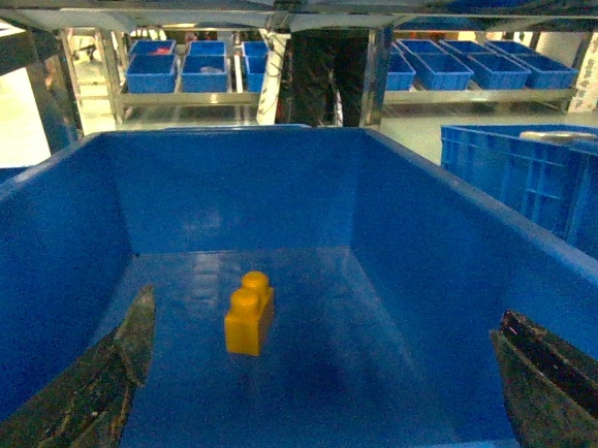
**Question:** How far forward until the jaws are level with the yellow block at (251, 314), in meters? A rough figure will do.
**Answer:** 0.21 m

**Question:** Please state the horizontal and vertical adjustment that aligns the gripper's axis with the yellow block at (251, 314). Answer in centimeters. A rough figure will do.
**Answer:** left by 4 cm / down by 18 cm

